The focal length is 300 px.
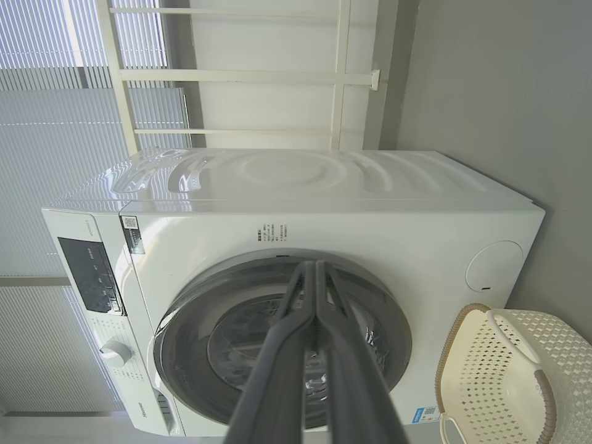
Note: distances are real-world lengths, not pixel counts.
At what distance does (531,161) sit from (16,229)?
1.947 meters

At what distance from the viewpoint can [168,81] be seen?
1110mm

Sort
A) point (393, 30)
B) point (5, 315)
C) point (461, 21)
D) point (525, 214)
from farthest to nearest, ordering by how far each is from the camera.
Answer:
1. point (5, 315)
2. point (393, 30)
3. point (461, 21)
4. point (525, 214)

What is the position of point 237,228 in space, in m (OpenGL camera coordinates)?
(-0.088, -0.010, -0.454)

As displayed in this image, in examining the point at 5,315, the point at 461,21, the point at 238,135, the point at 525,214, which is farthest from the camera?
the point at 5,315

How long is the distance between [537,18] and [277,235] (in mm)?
587

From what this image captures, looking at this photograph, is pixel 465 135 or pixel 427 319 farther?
pixel 465 135

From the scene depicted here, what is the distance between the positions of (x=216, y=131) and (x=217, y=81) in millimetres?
179

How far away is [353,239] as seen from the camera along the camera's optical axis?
451 millimetres

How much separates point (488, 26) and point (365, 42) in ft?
1.861

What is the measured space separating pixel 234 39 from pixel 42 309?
1.700 metres

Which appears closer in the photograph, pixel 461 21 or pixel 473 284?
pixel 473 284

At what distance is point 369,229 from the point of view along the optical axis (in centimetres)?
44.5

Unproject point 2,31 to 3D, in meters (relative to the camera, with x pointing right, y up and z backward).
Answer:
(-1.075, 0.699, -1.069)

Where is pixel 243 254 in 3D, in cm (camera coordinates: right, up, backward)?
(-8.0, -5.0, -46.6)

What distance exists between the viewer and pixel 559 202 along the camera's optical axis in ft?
1.548

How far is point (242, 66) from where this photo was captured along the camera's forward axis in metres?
1.102

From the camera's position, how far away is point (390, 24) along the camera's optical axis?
3.265ft

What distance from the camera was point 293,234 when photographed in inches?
17.76

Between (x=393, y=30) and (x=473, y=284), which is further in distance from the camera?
(x=393, y=30)

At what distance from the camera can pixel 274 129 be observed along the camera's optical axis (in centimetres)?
120.5

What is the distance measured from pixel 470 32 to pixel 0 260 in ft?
6.986

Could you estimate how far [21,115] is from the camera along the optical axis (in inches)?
47.58
